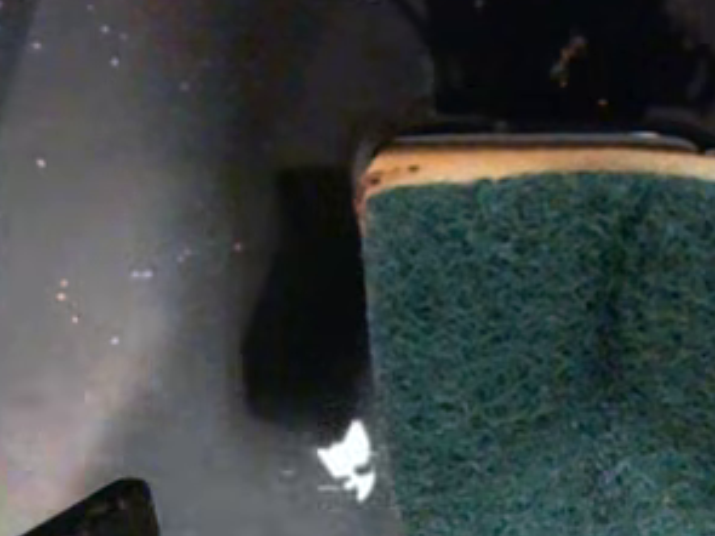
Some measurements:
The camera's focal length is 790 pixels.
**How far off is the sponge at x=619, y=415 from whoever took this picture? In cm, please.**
That's 7.9cm.

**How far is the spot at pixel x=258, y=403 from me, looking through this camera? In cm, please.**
It's about 12.2cm away.

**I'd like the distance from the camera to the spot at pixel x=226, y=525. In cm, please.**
Roughly 13.0cm.

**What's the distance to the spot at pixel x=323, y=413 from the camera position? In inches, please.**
4.7in.

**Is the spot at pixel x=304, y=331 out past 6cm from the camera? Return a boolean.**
true

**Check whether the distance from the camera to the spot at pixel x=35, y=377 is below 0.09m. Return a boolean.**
false

